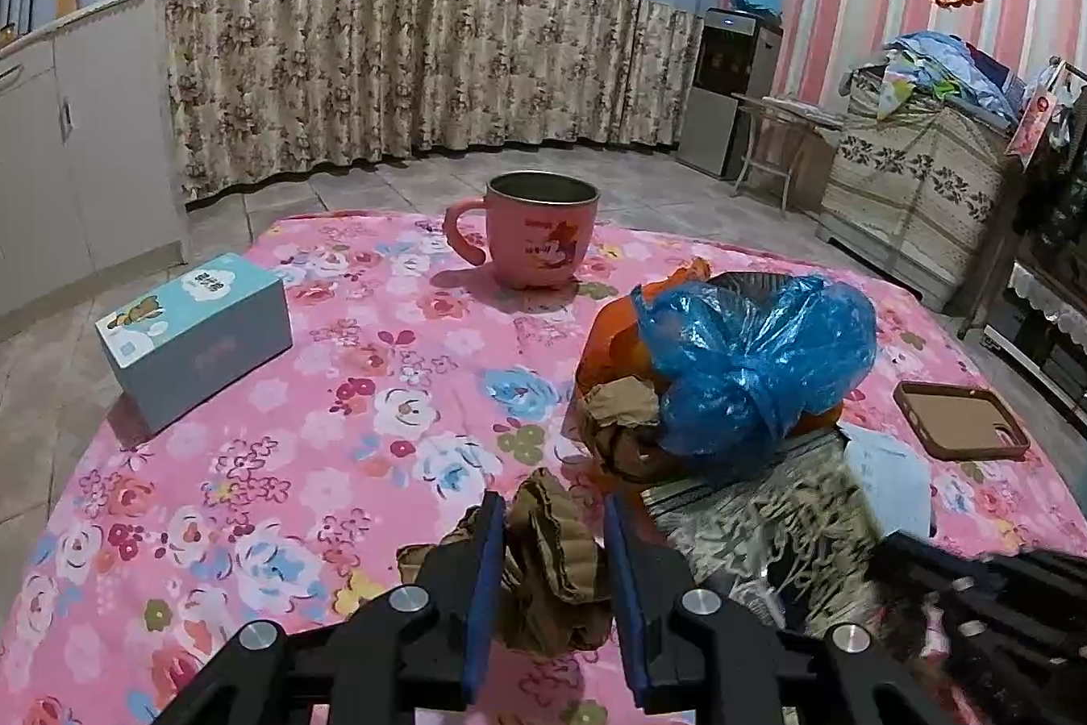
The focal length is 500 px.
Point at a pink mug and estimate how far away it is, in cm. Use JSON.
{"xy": [542, 215], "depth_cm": 31.0}
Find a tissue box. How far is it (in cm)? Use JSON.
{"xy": [192, 335], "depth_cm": 21.3}
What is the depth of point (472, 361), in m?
0.288
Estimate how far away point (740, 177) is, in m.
2.474
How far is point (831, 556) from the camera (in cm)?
17.3
